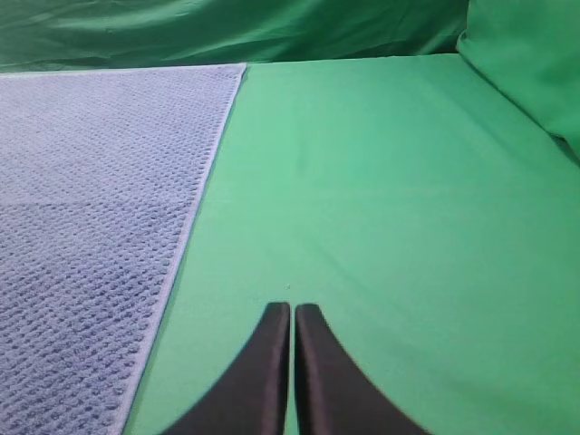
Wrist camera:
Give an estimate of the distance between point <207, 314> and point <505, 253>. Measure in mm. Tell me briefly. They're about 198 millimeters apart.
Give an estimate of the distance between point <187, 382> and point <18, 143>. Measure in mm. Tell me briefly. They're about 319 millimeters apart.
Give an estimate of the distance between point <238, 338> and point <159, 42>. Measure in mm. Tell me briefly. They're about 561 millimeters apart.
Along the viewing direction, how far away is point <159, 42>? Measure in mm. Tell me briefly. It's about 751 millimeters away.
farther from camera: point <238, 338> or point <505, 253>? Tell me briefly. Point <505, 253> is more distant.
